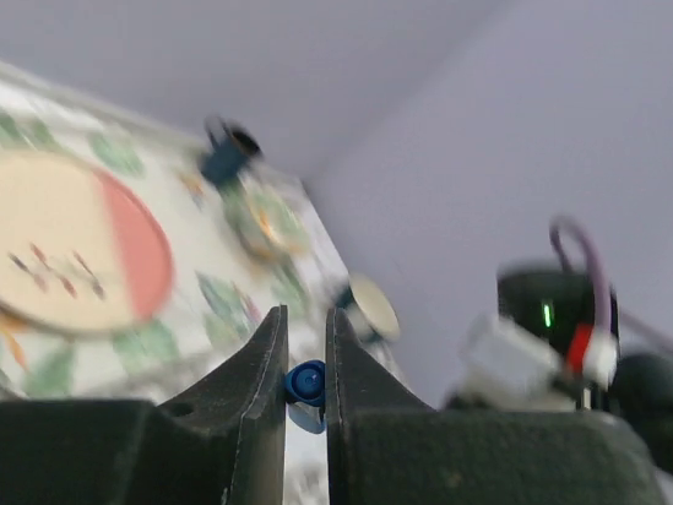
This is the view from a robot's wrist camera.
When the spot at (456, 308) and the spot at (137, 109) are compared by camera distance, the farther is the spot at (456, 308).
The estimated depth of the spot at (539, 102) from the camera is 79.7 centimetres.
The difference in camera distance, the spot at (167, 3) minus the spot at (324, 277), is -24.5 centimetres.
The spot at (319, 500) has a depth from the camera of 49.7 centimetres.
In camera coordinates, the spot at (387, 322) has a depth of 74.3 centimetres.
